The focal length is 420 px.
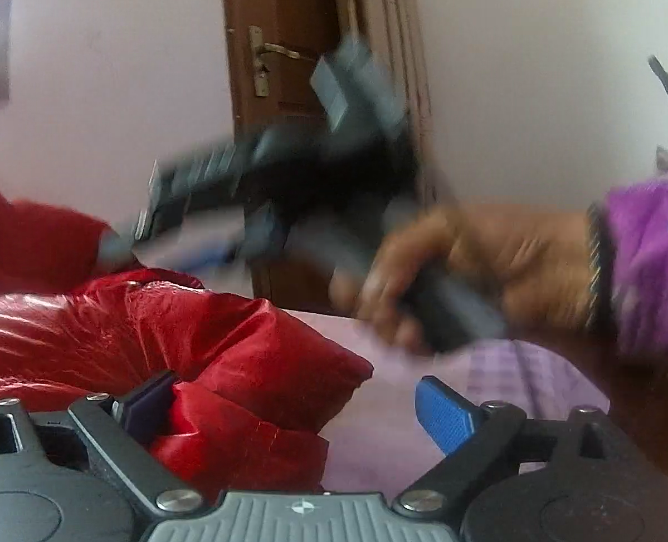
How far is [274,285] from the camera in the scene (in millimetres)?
997

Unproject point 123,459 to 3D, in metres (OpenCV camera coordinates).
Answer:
(-0.041, 0.037, 0.067)

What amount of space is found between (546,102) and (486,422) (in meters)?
1.501

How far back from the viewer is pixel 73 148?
0.547 meters

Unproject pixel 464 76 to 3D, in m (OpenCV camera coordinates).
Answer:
(0.485, -0.706, 1.330)

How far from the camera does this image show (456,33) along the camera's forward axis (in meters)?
1.293

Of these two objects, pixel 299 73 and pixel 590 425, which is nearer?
pixel 590 425

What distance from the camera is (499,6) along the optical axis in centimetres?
119.9

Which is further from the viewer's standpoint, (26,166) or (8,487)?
(26,166)

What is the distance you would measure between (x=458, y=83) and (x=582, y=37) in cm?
53.7

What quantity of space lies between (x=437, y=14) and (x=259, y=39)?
0.802m

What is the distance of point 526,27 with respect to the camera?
1188mm

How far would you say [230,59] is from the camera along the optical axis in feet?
2.671

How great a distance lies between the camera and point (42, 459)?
5.8 centimetres

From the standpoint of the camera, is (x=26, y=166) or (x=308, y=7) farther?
(x=308, y=7)

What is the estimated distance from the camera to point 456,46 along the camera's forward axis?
4.294 feet

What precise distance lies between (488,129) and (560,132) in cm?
27.3
